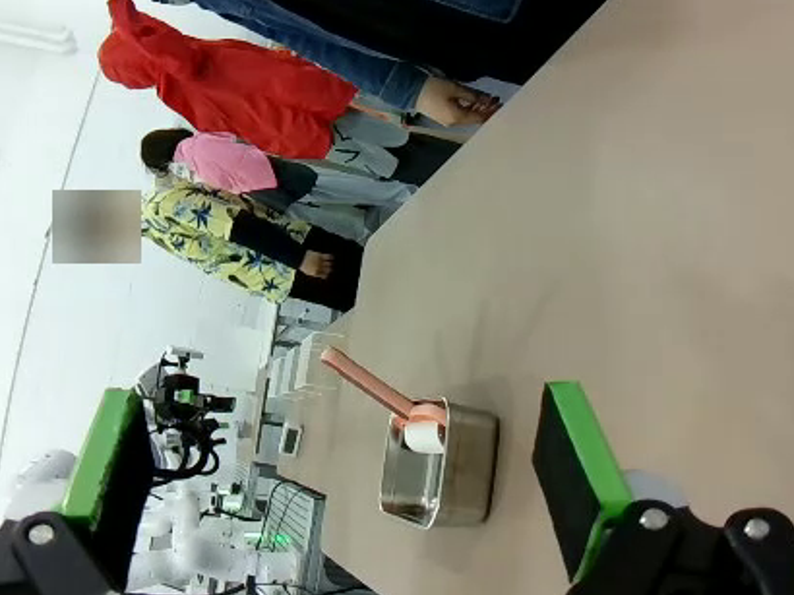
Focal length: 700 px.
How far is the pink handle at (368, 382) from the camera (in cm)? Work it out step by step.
Real span ≈ 11.0 cm
Edge pixels: (323, 351), (409, 411)
Span in pixels = √((409 - 323)² + (411 - 351)²) = 105 px
Distance from the camera = focal length · real span / span in pixels = 700 · 11.0 / 105 = 73.3 cm
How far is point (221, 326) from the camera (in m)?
4.650
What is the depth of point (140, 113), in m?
4.737
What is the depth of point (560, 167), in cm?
63.5
